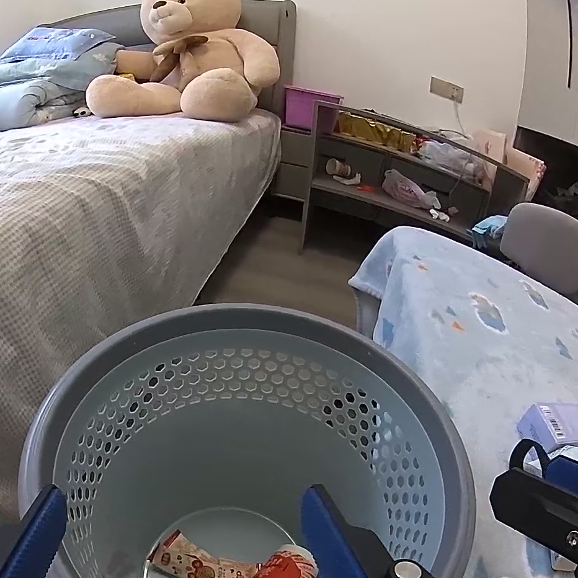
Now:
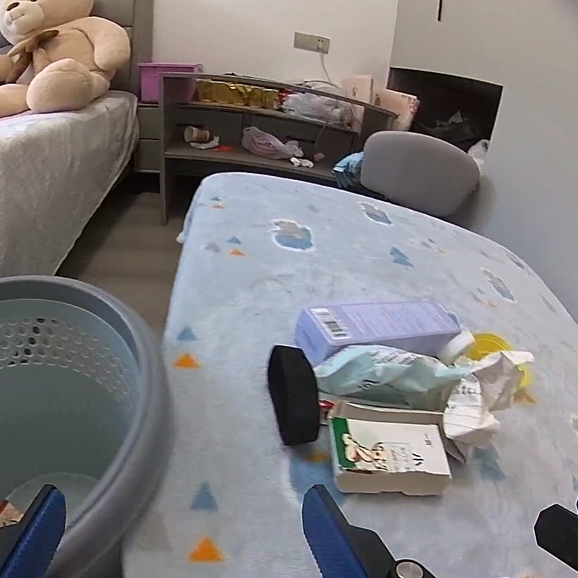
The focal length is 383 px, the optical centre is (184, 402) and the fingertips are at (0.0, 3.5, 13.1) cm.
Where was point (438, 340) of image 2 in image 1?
out of view
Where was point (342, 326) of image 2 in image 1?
[559, 425]
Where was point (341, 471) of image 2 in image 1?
[556, 557]
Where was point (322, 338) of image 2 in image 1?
[549, 436]
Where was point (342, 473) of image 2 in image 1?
[558, 559]
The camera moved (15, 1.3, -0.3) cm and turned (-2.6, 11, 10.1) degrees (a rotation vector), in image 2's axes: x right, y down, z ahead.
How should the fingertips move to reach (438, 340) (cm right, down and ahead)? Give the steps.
In image 1: out of view, so can't triangulate
Estimated depth: about 26.7 cm
Right of the camera: about 21.4 cm
Down from the camera: about -5.2 cm
From the fingertips = (right, down, depth) - fingertips = (21.4, -5.2, 26.7) - (0.0, 3.5, 13.1) = (21.4, -8.7, 13.6) cm
If I closed now, would that point be between the fingertips? no
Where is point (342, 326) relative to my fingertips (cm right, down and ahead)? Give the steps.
In image 1: (559, 425)
Lens distortion: too large to triangulate
Estimated depth: about 25.3 cm
Right of the camera: about 11.3 cm
Down from the camera: about -5.5 cm
From the fingertips = (right, down, depth) - fingertips = (11.3, -5.5, 25.3) - (0.0, 3.5, 13.1) = (11.3, -9.0, 12.2) cm
If I closed now, would that point be between the fingertips? no
